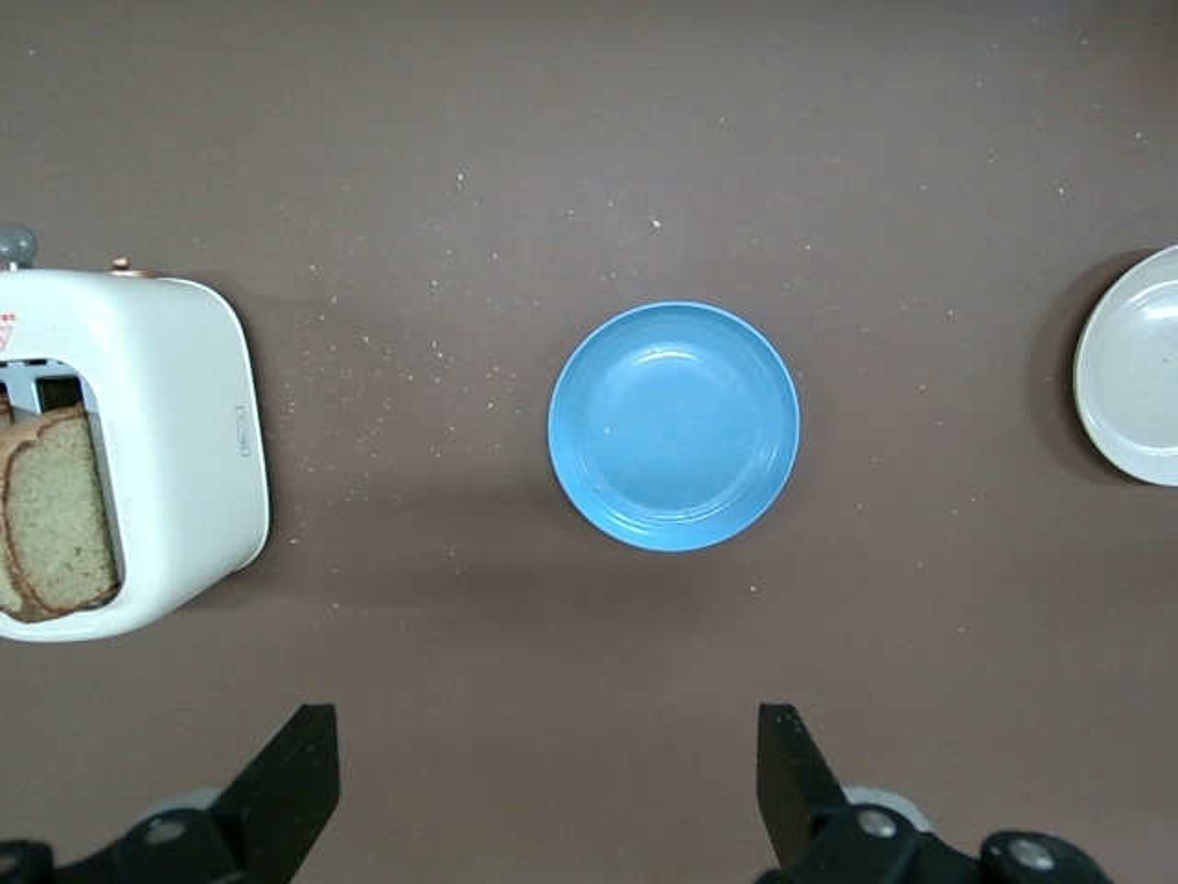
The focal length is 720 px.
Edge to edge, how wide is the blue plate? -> 198 millimetres wide.
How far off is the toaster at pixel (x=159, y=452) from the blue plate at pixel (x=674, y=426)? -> They're about 359 millimetres apart.
